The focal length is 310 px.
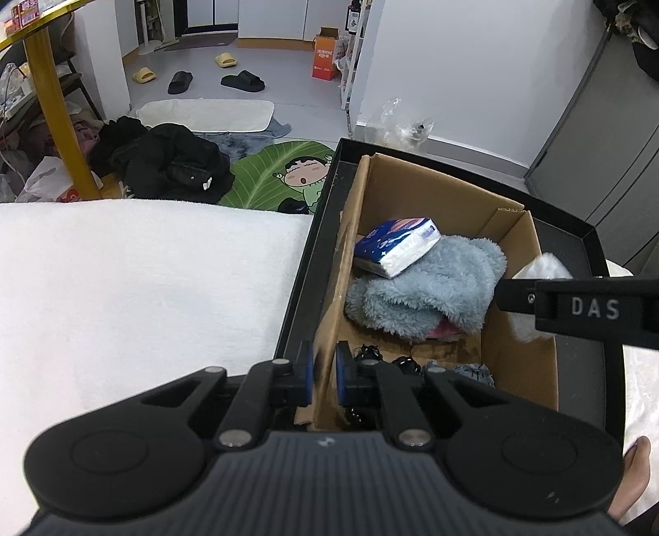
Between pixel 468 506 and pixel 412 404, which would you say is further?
pixel 412 404

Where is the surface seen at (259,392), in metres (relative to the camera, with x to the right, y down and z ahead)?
(-0.018, 0.033, 0.081)

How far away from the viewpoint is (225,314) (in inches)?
9.81

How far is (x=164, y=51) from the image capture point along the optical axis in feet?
5.54

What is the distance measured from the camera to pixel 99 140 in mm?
911

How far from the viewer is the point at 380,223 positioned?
0.906 ft

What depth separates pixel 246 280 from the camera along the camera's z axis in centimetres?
26.8

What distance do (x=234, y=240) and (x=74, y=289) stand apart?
0.18 metres

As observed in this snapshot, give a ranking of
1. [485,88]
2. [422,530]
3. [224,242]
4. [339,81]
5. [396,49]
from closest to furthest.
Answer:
1. [422,530]
2. [224,242]
3. [396,49]
4. [485,88]
5. [339,81]

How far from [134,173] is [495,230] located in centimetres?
86.7

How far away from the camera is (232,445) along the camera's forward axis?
0.06 m

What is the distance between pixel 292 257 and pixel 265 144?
96.2 cm

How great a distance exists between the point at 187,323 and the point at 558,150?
1544 mm

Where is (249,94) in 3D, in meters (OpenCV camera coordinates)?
(-0.376, -0.904, 1.308)

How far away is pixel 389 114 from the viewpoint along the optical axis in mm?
960

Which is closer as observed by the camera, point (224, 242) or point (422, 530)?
point (422, 530)

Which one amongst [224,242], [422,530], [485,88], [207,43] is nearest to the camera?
[422,530]

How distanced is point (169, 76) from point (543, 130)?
208.9 centimetres

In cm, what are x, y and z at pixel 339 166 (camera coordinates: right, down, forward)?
(1.7, -13.4, 36.1)

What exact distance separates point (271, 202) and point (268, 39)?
1.69 m

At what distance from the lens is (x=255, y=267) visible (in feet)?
0.90

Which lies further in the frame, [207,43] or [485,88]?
[207,43]

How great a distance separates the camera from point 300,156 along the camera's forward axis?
42.50 inches
